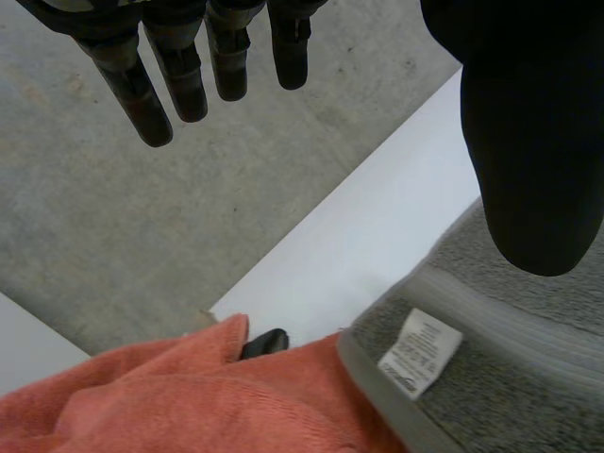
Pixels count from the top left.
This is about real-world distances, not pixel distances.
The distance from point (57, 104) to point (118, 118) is 9 cm.
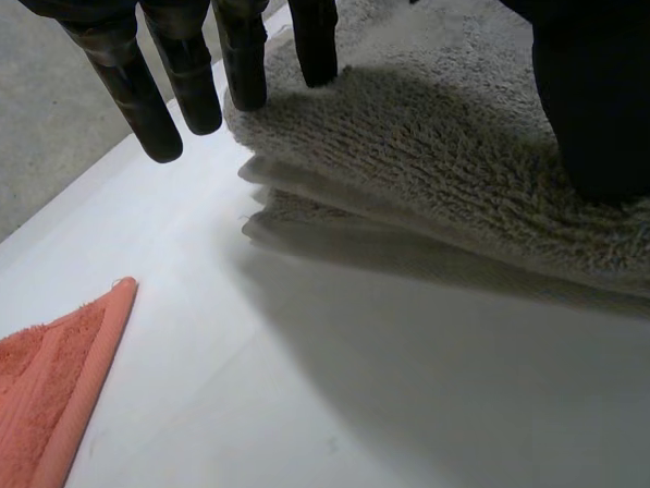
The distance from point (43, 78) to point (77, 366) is 49 cm.
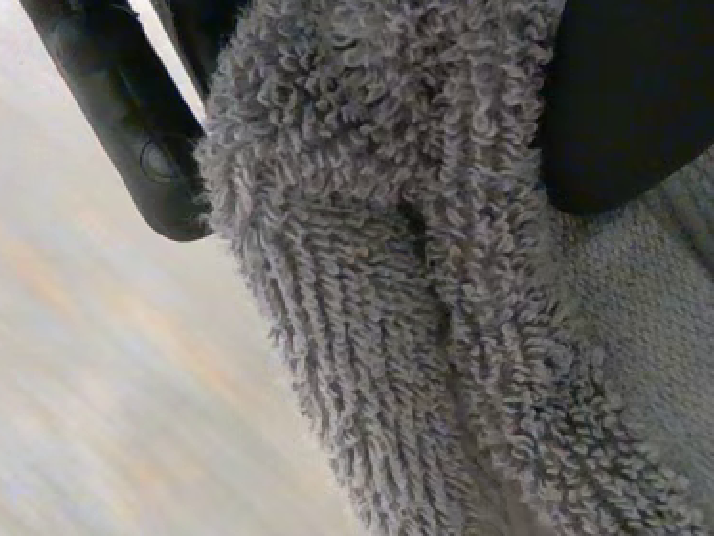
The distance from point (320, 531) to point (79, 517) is 18 cm.
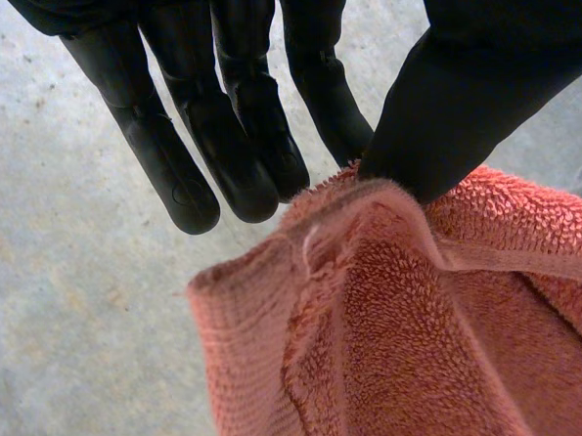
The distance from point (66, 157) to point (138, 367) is 40 cm.
